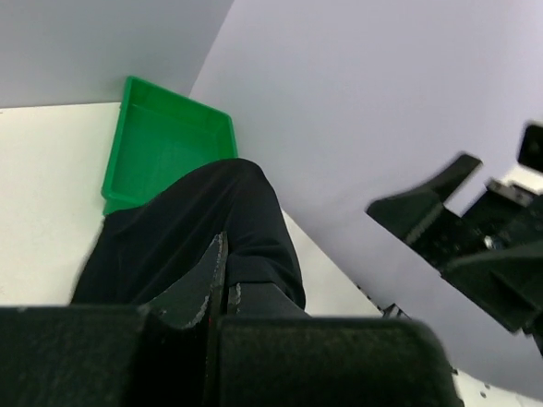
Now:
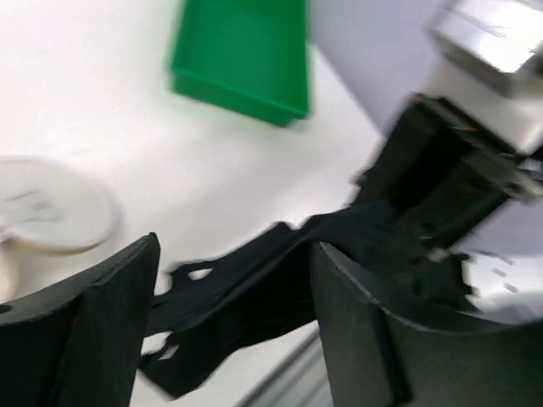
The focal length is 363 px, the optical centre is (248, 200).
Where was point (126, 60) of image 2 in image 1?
[52, 187]
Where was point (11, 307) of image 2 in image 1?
on the gripper
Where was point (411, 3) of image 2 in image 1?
[321, 128]
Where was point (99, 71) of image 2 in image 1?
[20, 199]
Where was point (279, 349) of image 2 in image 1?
out of view
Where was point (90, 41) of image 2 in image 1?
[12, 170]
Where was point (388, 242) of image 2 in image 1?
moved
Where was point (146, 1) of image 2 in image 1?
[75, 132]
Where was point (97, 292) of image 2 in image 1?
on the gripper
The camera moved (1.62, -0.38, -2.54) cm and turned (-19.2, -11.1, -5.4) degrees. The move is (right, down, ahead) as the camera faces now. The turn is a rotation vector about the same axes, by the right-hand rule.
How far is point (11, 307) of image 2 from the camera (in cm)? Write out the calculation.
Same point in image 1: it moves with the camera, so can't triangulate
Estimated depth: about 7.6 cm
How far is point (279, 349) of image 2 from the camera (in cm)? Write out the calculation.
Same point in image 1: out of view, so can't triangulate
Estimated depth: about 49.7 cm
